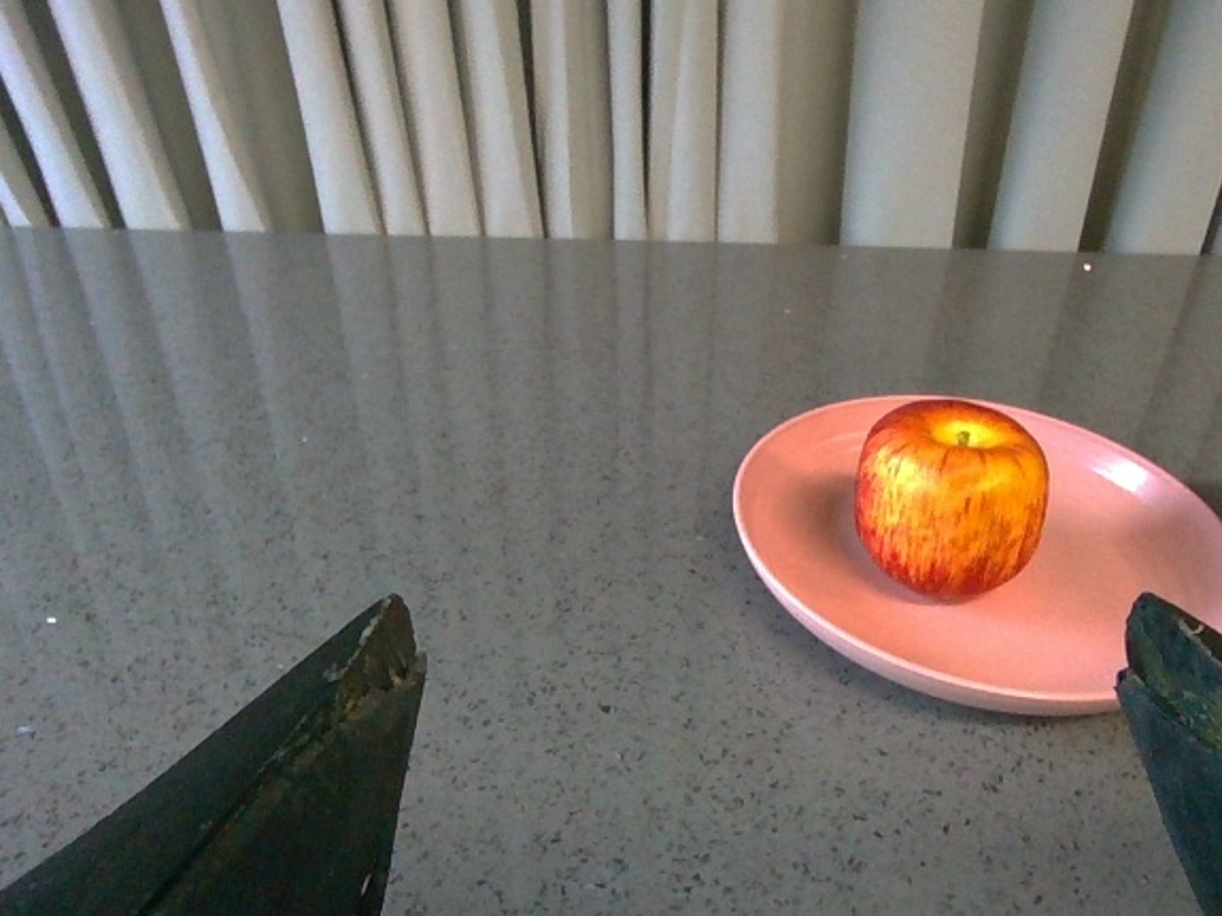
**Question:** In a left-to-right mirrored copy of this picture, which half holds the apple: right or left?
A) right
B) left
**Answer:** B)

**Question:** Want the plate located at (1036,645) closer to the image centre? Push it from which side, right or left?
A) left
B) right
**Answer:** B)

